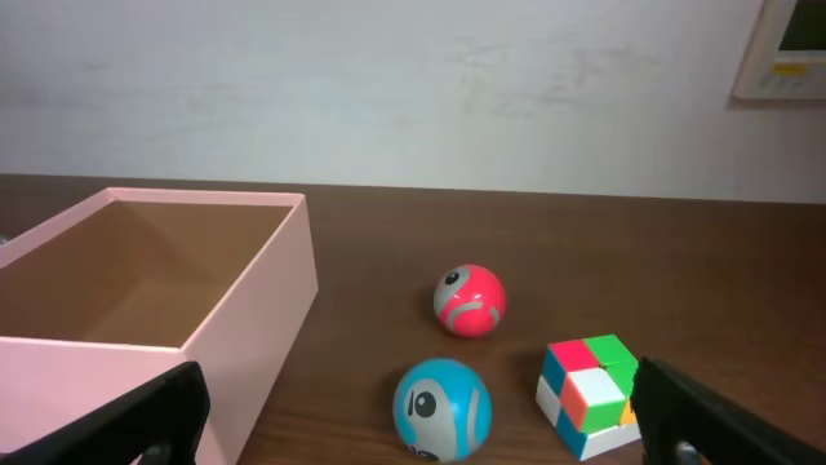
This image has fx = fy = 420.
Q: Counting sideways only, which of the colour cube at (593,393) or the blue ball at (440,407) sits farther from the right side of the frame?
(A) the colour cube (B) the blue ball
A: B
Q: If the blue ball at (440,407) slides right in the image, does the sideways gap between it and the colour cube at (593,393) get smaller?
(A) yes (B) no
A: A
